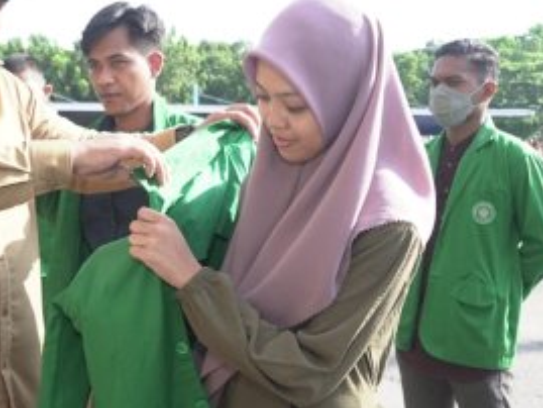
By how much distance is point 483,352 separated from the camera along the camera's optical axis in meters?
3.58

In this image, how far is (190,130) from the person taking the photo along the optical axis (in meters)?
2.64

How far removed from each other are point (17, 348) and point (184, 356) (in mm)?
511

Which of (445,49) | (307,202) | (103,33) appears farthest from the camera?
(445,49)

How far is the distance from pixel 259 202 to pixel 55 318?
51 centimetres

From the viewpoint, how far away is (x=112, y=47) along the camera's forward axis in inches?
140

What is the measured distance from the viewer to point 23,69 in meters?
5.64

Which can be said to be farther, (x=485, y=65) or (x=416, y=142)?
(x=485, y=65)

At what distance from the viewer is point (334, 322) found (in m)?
1.91

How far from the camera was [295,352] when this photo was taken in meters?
1.87

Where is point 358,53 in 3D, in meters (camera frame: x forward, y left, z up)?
(2.05, -0.18, 0.31)

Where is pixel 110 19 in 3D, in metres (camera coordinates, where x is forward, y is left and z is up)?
(3.56, 0.60, 0.69)

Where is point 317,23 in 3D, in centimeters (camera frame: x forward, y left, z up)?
(203, -9, 37)

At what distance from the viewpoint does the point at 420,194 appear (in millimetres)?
2075

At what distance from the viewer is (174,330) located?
1986 mm

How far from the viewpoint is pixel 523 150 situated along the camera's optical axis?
12.3 ft

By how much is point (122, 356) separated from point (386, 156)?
0.70 m

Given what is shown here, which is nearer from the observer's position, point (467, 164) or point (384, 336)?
point (384, 336)

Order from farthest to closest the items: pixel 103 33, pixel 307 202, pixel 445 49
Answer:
pixel 445 49, pixel 103 33, pixel 307 202

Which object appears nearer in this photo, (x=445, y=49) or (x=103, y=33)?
(x=103, y=33)

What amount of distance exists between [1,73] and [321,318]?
1.14m

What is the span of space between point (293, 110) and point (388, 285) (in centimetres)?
41

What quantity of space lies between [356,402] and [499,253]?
1.81m
